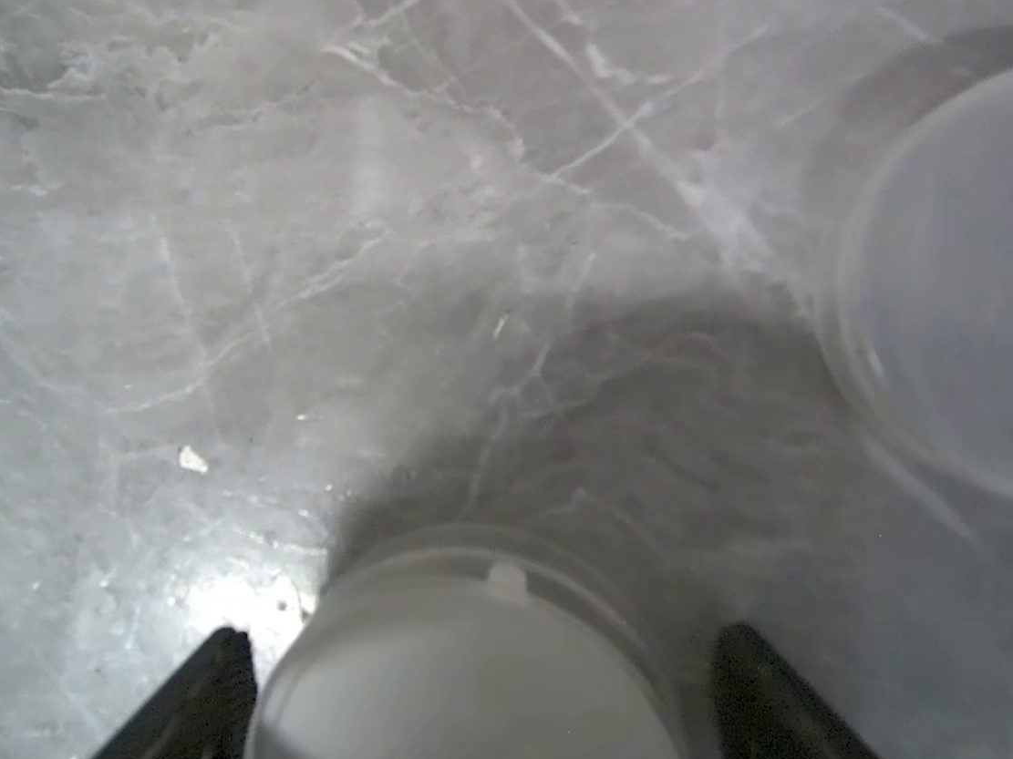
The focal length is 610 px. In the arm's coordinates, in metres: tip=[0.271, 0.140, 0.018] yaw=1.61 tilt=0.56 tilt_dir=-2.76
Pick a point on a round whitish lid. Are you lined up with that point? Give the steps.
Round whitish lid: pixel (471, 725)
Going straight down, the gripper lands at: (468, 661)
Offset right in the picture ≈ 0.005 m
Offset up in the picture ≈ 0.003 m
Picture right, in the arm's axes = (cos(yaw), sin(yaw)) = (cos(1.61), sin(1.61)) = (-0.039, 0.999)
Picture up, in the arm's axes = (-sin(yaw), cos(yaw)) = (-0.999, -0.039)
Move = offset right · picture right + offset up · picture up = 0.005 · (-0.039, 0.999) + 0.003 · (-0.999, -0.039) = (-0.003, 0.005) m
New position = tip + move = (0.271, 0.140) + (-0.003, 0.005) = (0.268, 0.145) m
Length of the move = √((-0.003)² + 0.005²) = 0.006 m
Lined up (within 0.02 m)? 0.006 < 0.02, so yes
